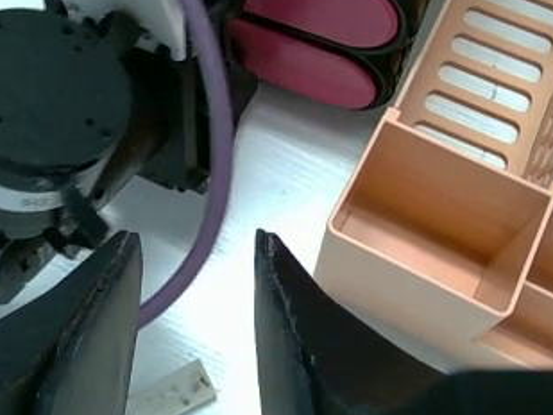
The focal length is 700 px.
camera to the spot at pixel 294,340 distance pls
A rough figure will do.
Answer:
~0.09 metres
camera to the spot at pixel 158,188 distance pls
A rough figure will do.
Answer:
~0.40 metres
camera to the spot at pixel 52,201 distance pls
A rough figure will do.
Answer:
~0.22 metres
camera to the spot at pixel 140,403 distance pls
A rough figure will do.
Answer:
~0.35 metres
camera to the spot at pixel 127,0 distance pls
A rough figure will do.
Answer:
~0.26 metres
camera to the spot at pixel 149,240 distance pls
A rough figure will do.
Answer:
~0.39 metres
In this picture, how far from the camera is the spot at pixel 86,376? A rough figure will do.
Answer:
~0.09 metres
